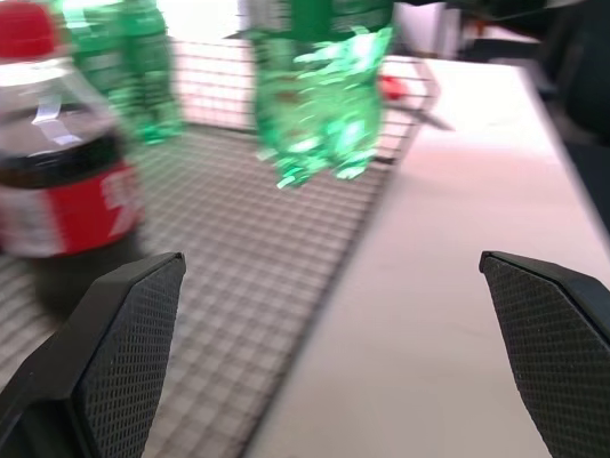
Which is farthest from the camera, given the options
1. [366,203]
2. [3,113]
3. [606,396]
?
[366,203]

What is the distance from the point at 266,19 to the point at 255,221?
0.18 meters

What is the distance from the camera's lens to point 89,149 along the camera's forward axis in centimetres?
17.9

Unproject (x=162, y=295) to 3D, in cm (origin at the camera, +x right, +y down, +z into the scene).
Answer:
(-2.8, 1.3, 9.0)

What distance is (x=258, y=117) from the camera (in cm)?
20.5

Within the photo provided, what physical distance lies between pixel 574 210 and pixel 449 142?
13.8 centimetres

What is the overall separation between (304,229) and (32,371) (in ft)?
0.88

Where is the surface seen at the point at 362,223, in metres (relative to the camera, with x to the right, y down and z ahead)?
(0.042, -0.004, 0.333)

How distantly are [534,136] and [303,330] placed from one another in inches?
14.27

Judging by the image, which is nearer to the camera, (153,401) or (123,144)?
(153,401)

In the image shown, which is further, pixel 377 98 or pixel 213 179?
pixel 213 179

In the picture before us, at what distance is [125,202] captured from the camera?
19.9cm

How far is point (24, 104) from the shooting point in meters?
0.17

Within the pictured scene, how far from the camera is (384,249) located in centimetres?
30.8

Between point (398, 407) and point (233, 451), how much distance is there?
0.08 meters

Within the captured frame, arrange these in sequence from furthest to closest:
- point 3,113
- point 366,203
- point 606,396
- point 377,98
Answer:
point 366,203 → point 377,98 → point 3,113 → point 606,396

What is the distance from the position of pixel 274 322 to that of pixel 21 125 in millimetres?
155

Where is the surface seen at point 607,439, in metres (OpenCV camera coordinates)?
(0.042, 0.030, 0.064)

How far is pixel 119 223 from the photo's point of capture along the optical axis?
0.20 metres

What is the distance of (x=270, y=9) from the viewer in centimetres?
16.4

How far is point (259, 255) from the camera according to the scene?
0.30 m

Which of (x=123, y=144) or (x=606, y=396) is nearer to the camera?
(x=606, y=396)

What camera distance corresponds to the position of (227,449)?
0.19 metres
